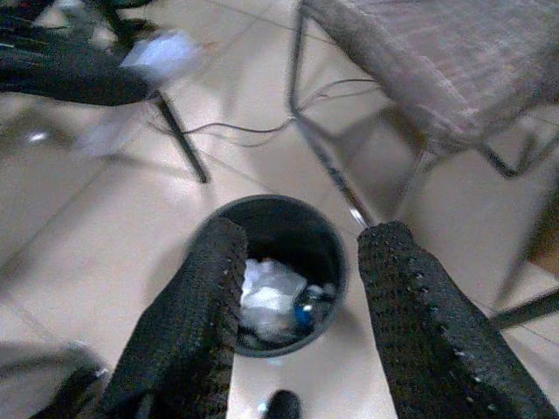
Question: Can you tell how far the spot at pixel (436, 264) is from the camera? Use a full sentence.
Answer: The depth of the spot at pixel (436, 264) is 7.5 centimetres.

Question: What's the distance from my viewpoint to the spot at pixel (507, 367)? Use a full sentence.
Answer: The camera sees the spot at pixel (507, 367) at a depth of 5.7 centimetres.

Question: Report the depth difference of the spot at pixel (216, 91) with respect to the spot at pixel (538, 212). Use a full sentence.
Answer: From the viewpoint, the spot at pixel (216, 91) is farther than the spot at pixel (538, 212) by approximately 20.2 centimetres.

Question: What's farther from the viewpoint: the spot at pixel (533, 333) or the spot at pixel (392, 38)? Use a full sentence.
Answer: Given the spot at pixel (533, 333) and the spot at pixel (392, 38), the farther one from the lens is the spot at pixel (533, 333).

Question: How far is the spot at pixel (82, 225) from where the picture was taken? Use a full sentence.
Answer: From where the picture was taken, the spot at pixel (82, 225) is about 85.3 centimetres away.

Question: Between the spot at pixel (436, 264) and the spot at pixel (392, 38), how far is it? Use a full sentence.
Answer: A string stretched from the spot at pixel (392, 38) to the spot at pixel (436, 264) would measure 46.0 centimetres.

